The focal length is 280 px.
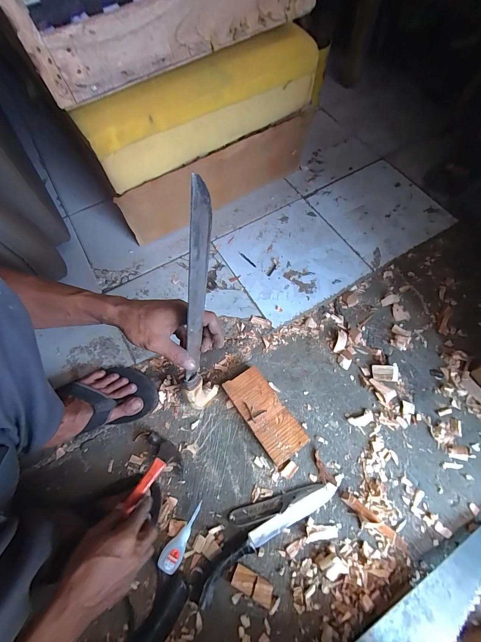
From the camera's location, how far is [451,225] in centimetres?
73.4

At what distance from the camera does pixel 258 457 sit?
527mm

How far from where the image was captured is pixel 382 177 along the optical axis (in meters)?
0.799

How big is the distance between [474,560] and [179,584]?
0.465 m

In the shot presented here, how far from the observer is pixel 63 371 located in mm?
595

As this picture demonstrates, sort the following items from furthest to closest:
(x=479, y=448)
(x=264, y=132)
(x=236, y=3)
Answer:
(x=264, y=132), (x=479, y=448), (x=236, y=3)

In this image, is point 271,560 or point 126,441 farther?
point 126,441

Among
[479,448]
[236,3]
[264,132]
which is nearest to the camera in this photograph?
[236,3]

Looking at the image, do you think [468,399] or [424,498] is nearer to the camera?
[424,498]

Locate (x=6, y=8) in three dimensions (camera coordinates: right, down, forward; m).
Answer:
(-0.291, -0.387, 0.348)

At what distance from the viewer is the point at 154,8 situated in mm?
409

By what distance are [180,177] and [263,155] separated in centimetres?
23.2

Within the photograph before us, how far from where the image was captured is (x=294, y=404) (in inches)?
22.37

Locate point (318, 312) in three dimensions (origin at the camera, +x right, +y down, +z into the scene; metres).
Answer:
(0.182, -0.019, 0.653)

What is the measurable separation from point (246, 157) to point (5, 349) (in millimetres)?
629

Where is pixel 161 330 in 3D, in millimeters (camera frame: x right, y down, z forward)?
(-102, 12, 360)

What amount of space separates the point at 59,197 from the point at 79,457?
695 mm

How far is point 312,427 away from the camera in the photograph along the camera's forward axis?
1.797 ft

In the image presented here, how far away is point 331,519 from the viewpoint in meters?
0.482

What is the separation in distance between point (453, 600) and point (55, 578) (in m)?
0.610

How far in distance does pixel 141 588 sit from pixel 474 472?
0.599m

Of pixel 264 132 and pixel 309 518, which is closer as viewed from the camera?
pixel 309 518

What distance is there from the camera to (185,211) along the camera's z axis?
0.639 metres
